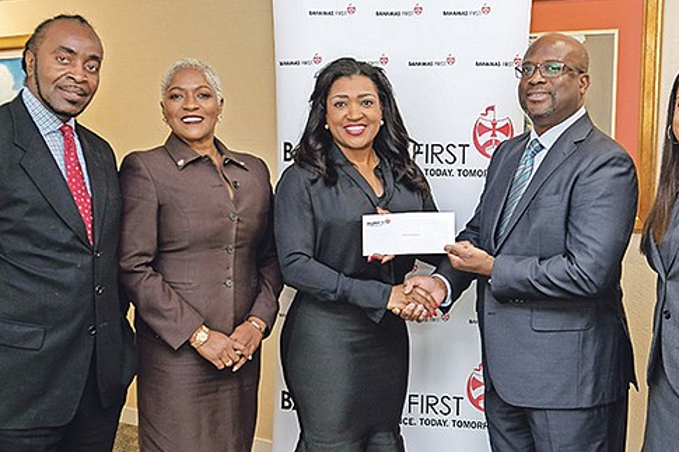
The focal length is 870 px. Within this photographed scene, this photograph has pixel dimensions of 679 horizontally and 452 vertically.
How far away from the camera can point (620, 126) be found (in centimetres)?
342

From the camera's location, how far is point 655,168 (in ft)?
11.0

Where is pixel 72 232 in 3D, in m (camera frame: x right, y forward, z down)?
(-0.69, 2.28, 0.02)

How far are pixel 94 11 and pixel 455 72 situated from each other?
9.15ft

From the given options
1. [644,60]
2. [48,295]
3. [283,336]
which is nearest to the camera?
[48,295]

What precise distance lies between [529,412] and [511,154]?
2.46 ft

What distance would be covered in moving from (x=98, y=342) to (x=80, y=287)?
0.56ft

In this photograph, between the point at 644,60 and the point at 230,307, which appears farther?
the point at 644,60

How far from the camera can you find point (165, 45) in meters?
4.81

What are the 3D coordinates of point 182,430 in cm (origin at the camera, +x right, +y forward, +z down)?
(-46, 258, 61)

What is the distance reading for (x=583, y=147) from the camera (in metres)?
2.34

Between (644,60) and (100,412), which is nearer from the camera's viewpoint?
(100,412)

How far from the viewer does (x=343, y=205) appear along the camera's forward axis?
258cm

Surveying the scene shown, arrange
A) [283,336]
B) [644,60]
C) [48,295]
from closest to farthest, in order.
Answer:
[48,295], [283,336], [644,60]

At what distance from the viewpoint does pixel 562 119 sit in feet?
7.95

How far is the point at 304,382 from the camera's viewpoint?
2.59 meters

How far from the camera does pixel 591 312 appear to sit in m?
2.35

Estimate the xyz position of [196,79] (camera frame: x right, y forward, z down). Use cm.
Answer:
(-42, 260, -43)

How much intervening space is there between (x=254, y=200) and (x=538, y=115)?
880 millimetres

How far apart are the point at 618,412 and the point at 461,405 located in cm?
80

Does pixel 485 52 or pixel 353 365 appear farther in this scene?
pixel 485 52

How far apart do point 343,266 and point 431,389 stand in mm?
807

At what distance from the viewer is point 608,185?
2.28 meters
